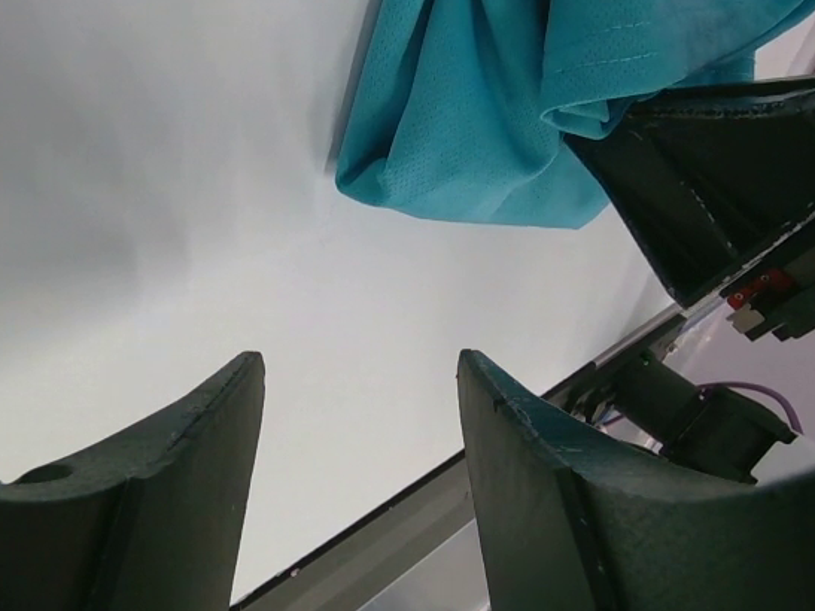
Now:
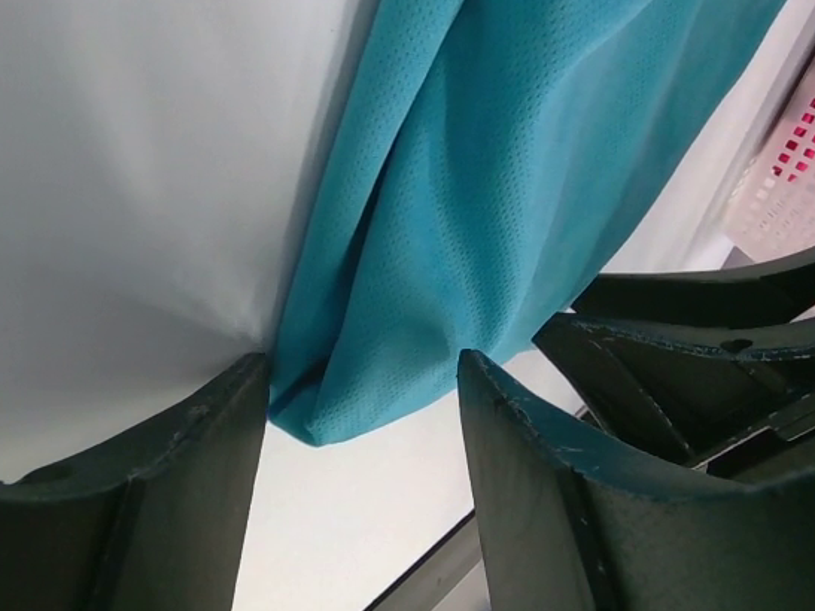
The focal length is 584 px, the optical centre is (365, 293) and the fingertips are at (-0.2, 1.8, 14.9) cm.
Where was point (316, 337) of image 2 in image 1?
[389, 108]
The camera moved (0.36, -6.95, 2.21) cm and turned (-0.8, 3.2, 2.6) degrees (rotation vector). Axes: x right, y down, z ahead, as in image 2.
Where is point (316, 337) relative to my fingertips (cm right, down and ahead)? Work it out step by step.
Same point in image 1: (389, 108)
Lens distortion: small
Corrected for the turn = (389, 108) rotated by (0.8, -3.2, -2.6) degrees = (348, 99)
Parallax in y = 99 − 337 = -238 px
Pixels from centre = 99 − 293 = -194 px
Depth = (focal length × move down − pixels from centre × move ahead) / parallax = (584 × (-6.95) − (-194) × 2.21) / (-238) = (-4058.8 − (-428.74)) / (-238) = -3630.06 / (-238) = 15.3 cm
Right of the camera = (x − centre x) × depth / focal length = (316 − 365) × 15.3 / 584 = -1.3 cm
Down from the camera = (y − centre y) × depth / focal length = (337 − 293) × 15.3 / 584 = 1.2 cm
From the fingertips = (right, down, depth) − fingertips = (-1.3, 1.2, 15.3) − (-0.2, 1.8, 14.9) = (-1.1, -0.6, 0.4) cm
Would closing now pinch that exact spot? maybe
